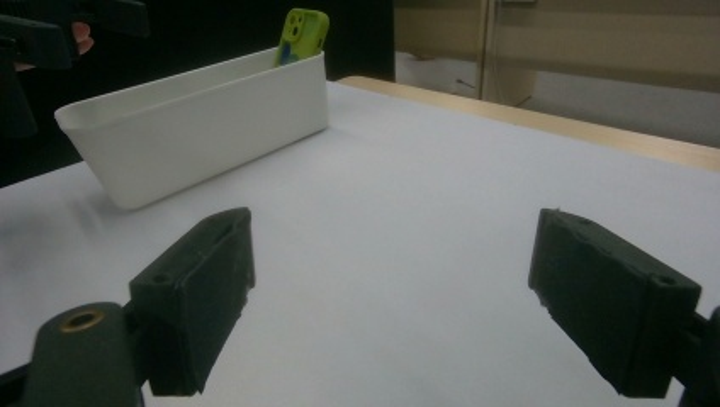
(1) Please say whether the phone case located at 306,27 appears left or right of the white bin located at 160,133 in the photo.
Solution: Right
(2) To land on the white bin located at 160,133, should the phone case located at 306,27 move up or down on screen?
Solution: Down
